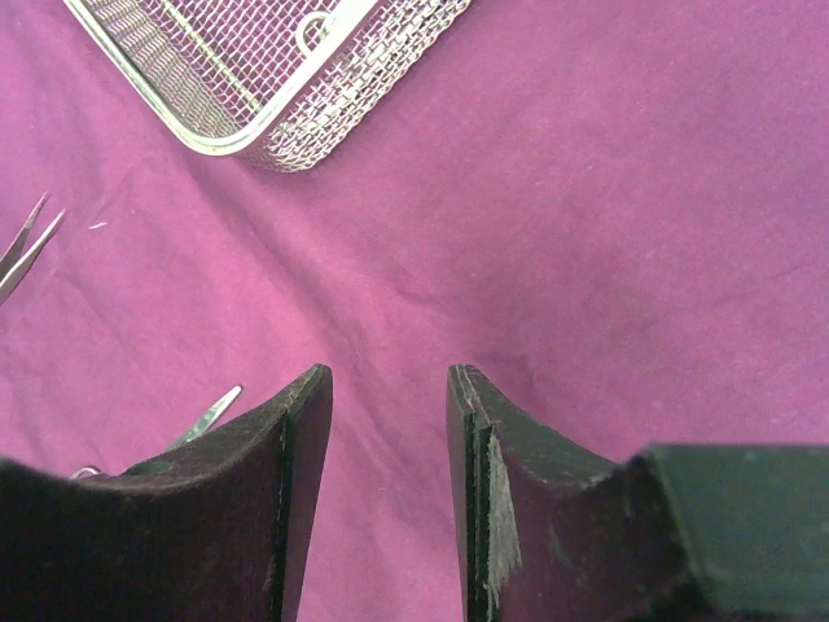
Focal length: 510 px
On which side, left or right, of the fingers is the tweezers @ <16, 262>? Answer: left
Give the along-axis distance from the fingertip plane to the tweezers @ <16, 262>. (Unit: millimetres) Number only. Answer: 145
